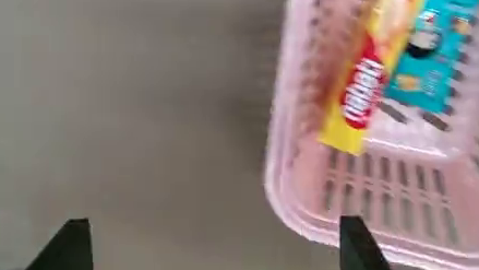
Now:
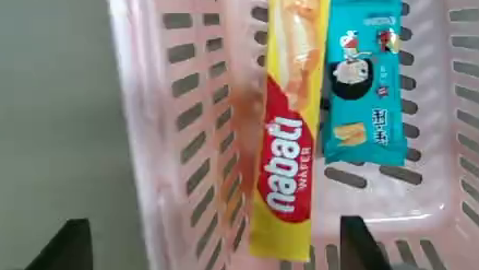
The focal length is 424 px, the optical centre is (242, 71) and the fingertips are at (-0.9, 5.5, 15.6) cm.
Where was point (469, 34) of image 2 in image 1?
out of view
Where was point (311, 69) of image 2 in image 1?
[400, 34]
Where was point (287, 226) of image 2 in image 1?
[350, 129]
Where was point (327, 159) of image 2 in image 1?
[383, 94]
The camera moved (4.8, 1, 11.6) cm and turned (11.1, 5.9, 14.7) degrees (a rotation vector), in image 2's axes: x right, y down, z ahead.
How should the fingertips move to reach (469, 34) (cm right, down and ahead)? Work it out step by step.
Match in image 1: out of view, so can't triangulate
Depth: about 25.6 cm
Right of the camera = (x - centre x) * depth / focal length = (469 - 242) * 25.6 / 424 = 13.7 cm
Down from the camera = (y - centre y) * depth / focal length = (34 - 71) * 25.6 / 424 = -2.2 cm
From the fingertips = (right, down, depth) - fingertips = (13.7, -2.2, 25.6) - (-0.9, 5.5, 15.6) = (14.6, -7.7, 10.0) cm
Would the fingertips close on that exact spot? no
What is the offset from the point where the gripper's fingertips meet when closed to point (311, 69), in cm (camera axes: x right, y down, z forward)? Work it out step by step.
Match in image 1: (400, 34)
Lens distortion: small
Corrected for the turn = (400, 34) rotated by (-11.1, -5.9, -14.7) degrees = (348, 83)
Disparity in x = 348 - 311 = 37 px
Pixels from centre = 348 - 242 = 106 px
Depth = (focal length * move right - pixels from centre * move ahead) / disparity = (424 * 4.8 - 106 * 11.6) / 37 = (2035.2 - 1229.6) / 37 = 805.6 / 37 = 21.8 cm
Right of the camera = (x - centre x) * depth / focal length = (311 - 242) * 21.8 / 424 = 3.5 cm
Down from the camera = (y - centre y) * depth / focal length = (69 - 71) * 21.8 / 424 = -0.1 cm
From the fingertips = (right, down, depth) - fingertips = (3.5, -0.1, 21.8) - (-0.9, 5.5, 15.6) = (4.4, -5.6, 6.2) cm
Would the fingertips close on that exact spot? no
